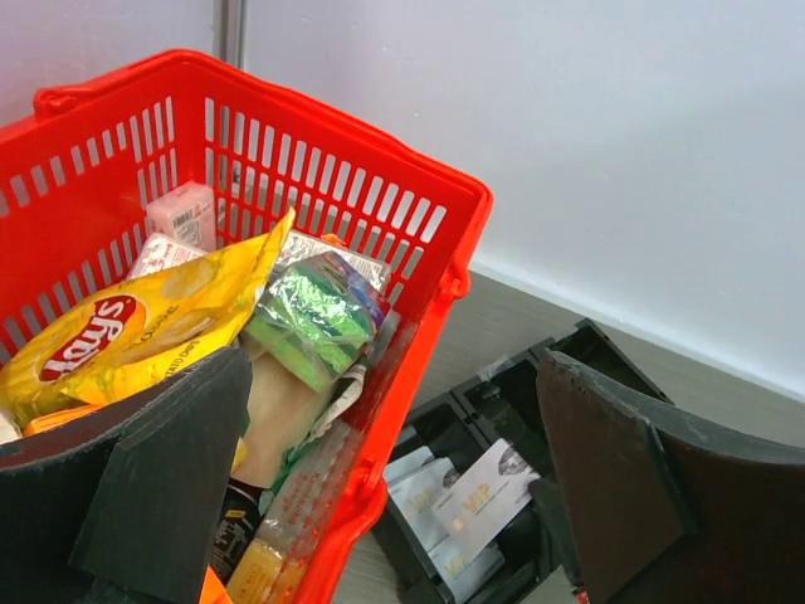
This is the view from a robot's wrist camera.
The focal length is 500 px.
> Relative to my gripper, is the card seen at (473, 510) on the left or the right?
right
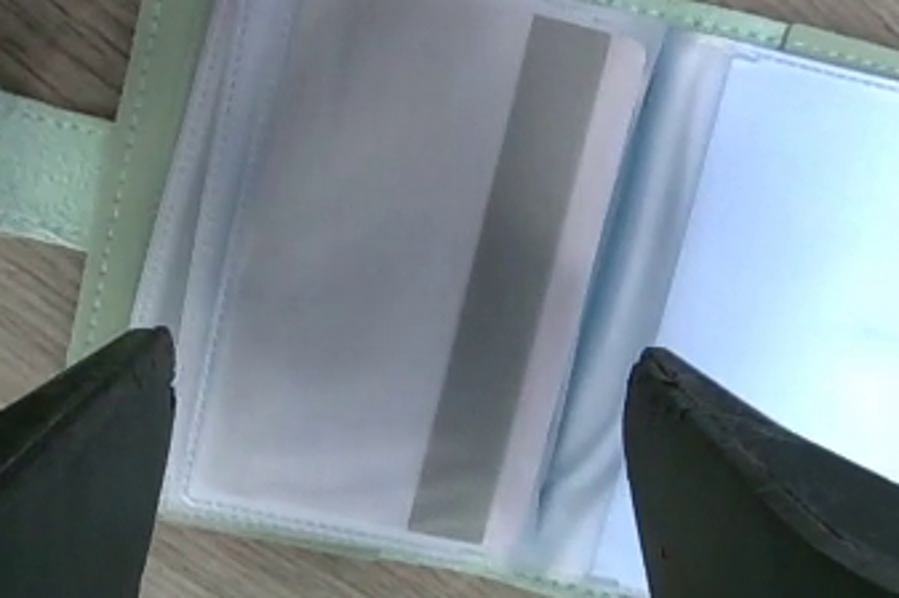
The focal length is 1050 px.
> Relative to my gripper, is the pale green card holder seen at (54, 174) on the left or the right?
left
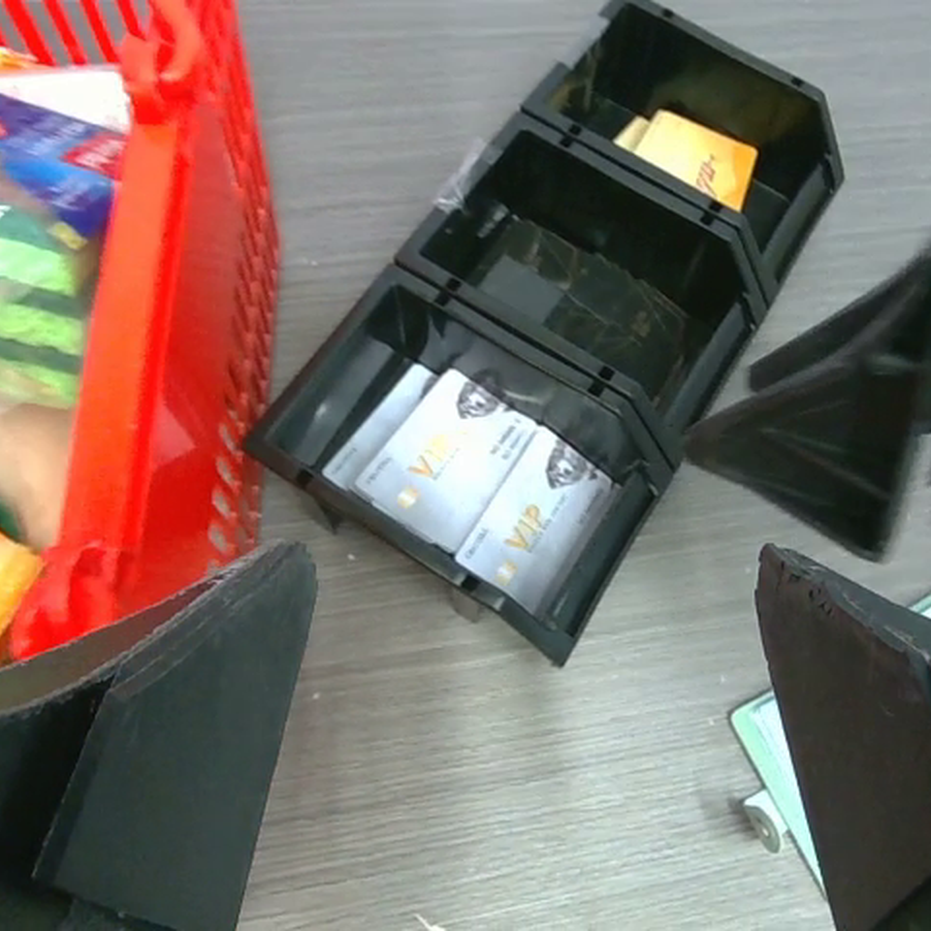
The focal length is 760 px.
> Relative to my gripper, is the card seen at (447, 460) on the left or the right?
left
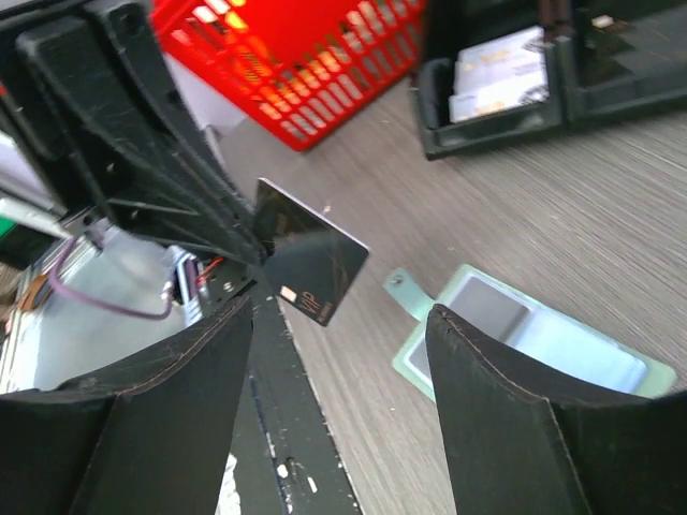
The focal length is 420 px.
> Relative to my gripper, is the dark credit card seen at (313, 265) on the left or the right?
left
